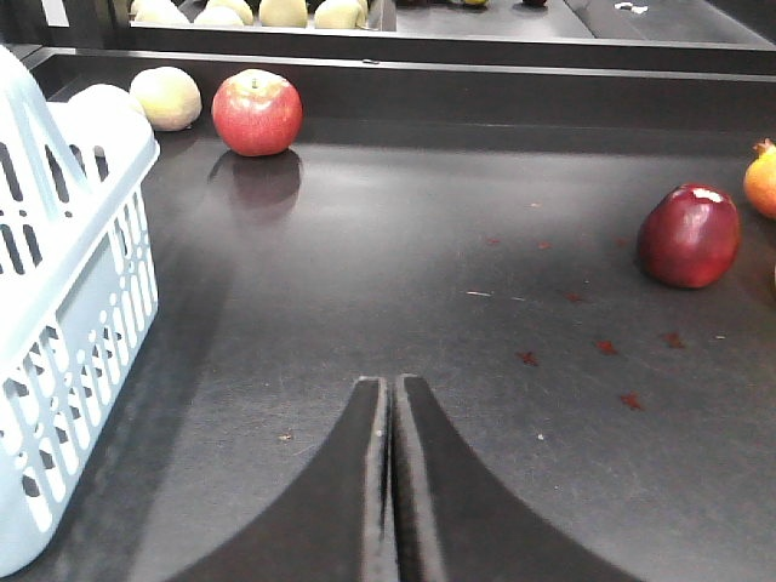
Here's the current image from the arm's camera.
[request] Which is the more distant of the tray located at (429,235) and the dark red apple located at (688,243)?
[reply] tray
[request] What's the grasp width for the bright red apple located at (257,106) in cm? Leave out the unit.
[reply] 9.9
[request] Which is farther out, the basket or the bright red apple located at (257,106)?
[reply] bright red apple
